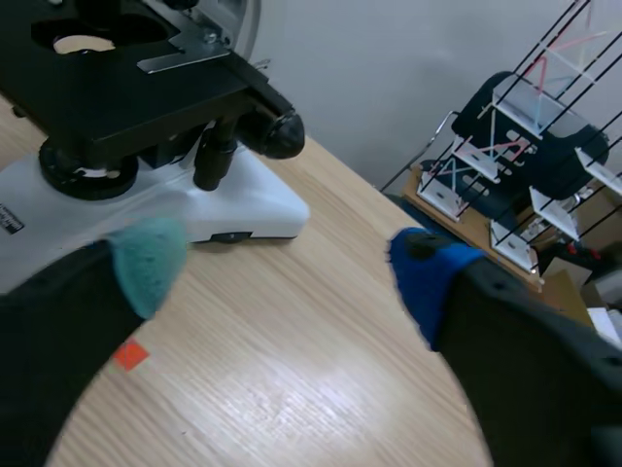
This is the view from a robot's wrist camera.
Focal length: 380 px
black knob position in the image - 279,131
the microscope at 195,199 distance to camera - 34cm.
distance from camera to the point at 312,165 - 54cm.
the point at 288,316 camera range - 37cm.
